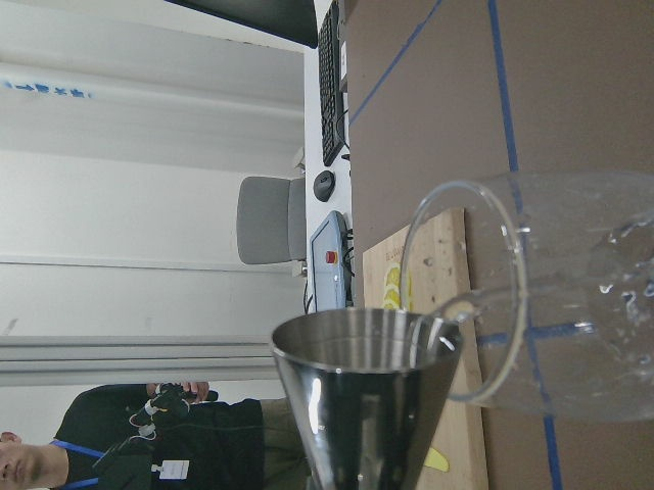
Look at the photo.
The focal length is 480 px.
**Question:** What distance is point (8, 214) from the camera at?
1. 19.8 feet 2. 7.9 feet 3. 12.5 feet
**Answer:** 2. 7.9 feet

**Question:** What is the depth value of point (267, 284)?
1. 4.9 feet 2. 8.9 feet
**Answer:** 2. 8.9 feet

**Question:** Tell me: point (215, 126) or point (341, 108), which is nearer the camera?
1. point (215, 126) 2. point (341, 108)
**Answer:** 2. point (341, 108)

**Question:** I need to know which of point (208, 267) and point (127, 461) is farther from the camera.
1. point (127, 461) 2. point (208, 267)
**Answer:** 2. point (208, 267)

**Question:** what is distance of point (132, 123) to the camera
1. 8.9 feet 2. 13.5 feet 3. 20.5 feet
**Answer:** 1. 8.9 feet

